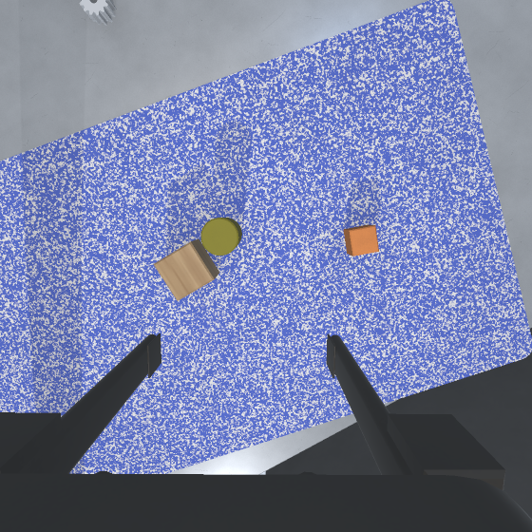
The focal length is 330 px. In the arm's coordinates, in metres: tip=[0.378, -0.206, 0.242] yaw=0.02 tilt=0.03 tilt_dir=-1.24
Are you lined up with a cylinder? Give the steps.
Cylinder: pixel (220, 236)
Going straight down, the gripper lands at: (254, 276)
Gap right in the image ≈ -0.027 m
Gap up in the image ≈ 0.043 m
Image right, in the arm's axes = (cos(yaw), sin(yaw)) = (cos(0.02), sin(0.02)) = (1.000, 0.020)
Image up, in the arm's axes = (-sin(yaw), cos(yaw)) = (-0.020, 1.000)
Move = gap right × image right + gap up × image up = -0.027 × (1.000, 0.020) + 0.043 × (-0.020, 1.000) = (-0.028, 0.042) m
New position = tip + move = (0.378, -0.206) + (-0.028, 0.042) = (0.350, -0.164) m
Distance to move = √((-0.028)² + 0.042²) = 0.050 m
Lined up (within 0.02 m)? 0.050 ≥ 0.02, so no
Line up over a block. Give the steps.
Block: pixel (187, 269)
Going straight down, the gripper lands at: (254, 276)
Gap right in the image ≈ -0.057 m
Gap up in the image ≈ 0.013 m
Image right, in the arm's axes = (cos(yaw), sin(yaw)) = (cos(0.02), sin(0.02)) = (1.000, 0.020)
Image up, in the arm's axes = (-sin(yaw), cos(yaw)) = (-0.020, 1.000)
Move = gap right × image right + gap up × image up = -0.057 × (1.000, 0.020) + 0.013 × (-0.020, 1.000) = (-0.057, 0.012) m
New position = tip + move = (0.378, -0.206) + (-0.057, 0.012) = (0.321, -0.194) m
Distance to move = √((-0.057)² + 0.012²) = 0.058 m
Lined up already (within 0.02 m)? 0.058 ≥ 0.02, so no
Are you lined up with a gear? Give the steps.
Gear: pixel (99, 9)
Going straight down, the gripper lands at: (254, 276)
Gap right in the image ≈ -0.129 m
Gap up in the image ≈ 0.230 m
Image right, in the arm's axes = (cos(yaw), sin(yaw)) = (cos(0.02), sin(0.02)) = (1.000, 0.020)
Image up, in the arm's axes = (-sin(yaw), cos(yaw)) = (-0.020, 1.000)
Move = gap right × image right + gap up × image up = -0.129 × (1.000, 0.020) + 0.230 × (-0.020, 1.000) = (-0.134, 0.227) m
New position = tip + move = (0.378, -0.206) + (-0.134, 0.227) = (0.244, 0.021) m
Distance to move = √((-0.134)² + 0.227²) = 0.264 m
Lined up (within 0.02 m)? 0.264 ≥ 0.02, so no
